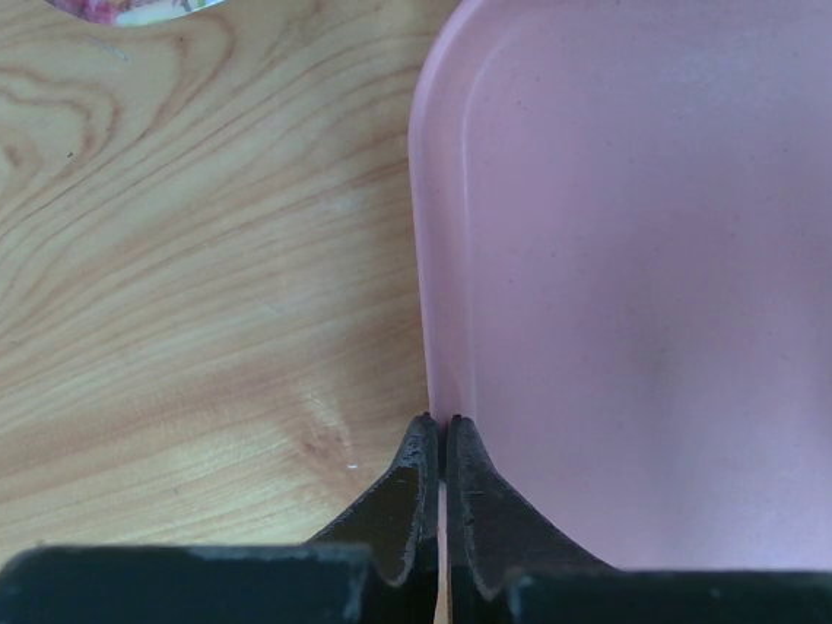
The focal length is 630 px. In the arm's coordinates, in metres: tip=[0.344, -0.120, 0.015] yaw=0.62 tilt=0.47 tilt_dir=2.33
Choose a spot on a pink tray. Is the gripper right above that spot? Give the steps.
Pink tray: at (737, 183)
Where the gripper would land: (447, 416)
Error right in the image ≈ 0.058 m
Error up in the image ≈ 0.058 m
Image right, in the arm's axes = (cos(yaw), sin(yaw)) = (cos(0.62), sin(0.62)) = (0.814, 0.581)
Image up, in the arm's axes = (-sin(yaw), cos(yaw)) = (-0.581, 0.814)
Move = error right × image right + error up × image up = 0.058 × (0.814, 0.581) + 0.058 × (-0.581, 0.814) = (0.014, 0.081) m
Goal = tip + move = (0.344, -0.120) + (0.014, 0.081) = (0.358, -0.039) m
Distance to move = √(0.014² + 0.081²) = 0.082 m
Lined up (within 0.02 m)? 0.082 ≥ 0.02, so no
